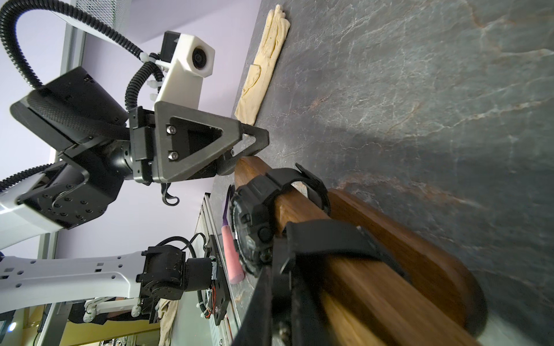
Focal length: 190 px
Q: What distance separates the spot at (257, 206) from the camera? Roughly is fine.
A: 12 cm
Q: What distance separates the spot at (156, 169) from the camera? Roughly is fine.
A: 16 cm
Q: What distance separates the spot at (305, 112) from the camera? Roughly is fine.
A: 27 cm
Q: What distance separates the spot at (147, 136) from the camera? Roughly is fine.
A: 16 cm
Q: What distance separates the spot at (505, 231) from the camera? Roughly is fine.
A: 10 cm
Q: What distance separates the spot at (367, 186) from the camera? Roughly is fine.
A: 17 cm
